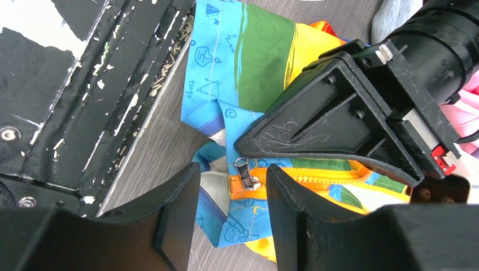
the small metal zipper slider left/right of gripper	right
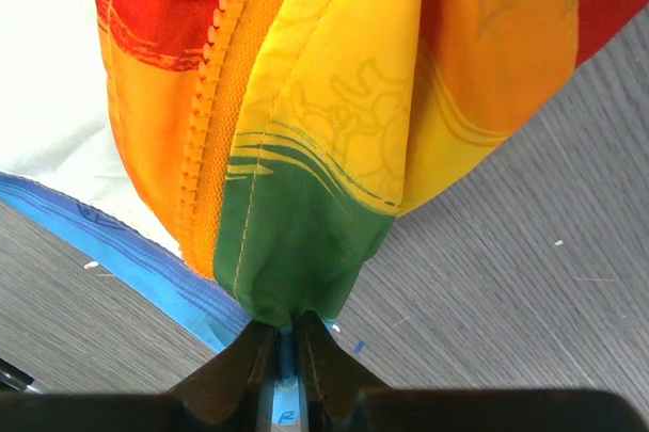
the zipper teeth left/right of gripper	left
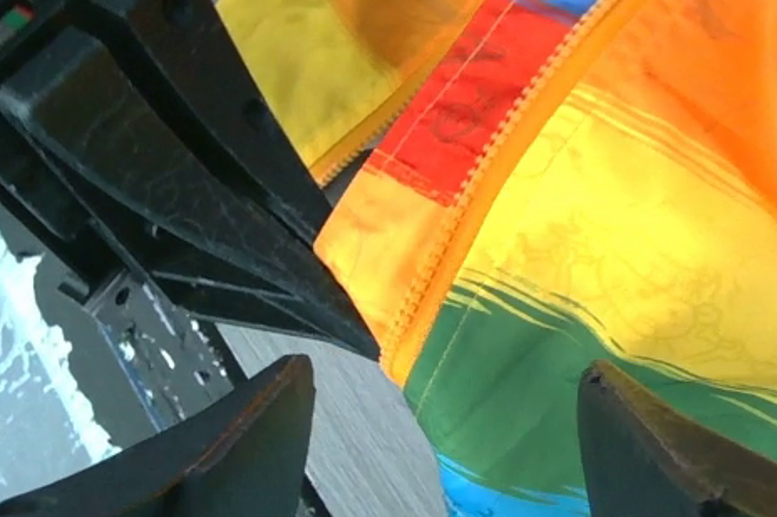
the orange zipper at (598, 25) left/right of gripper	right
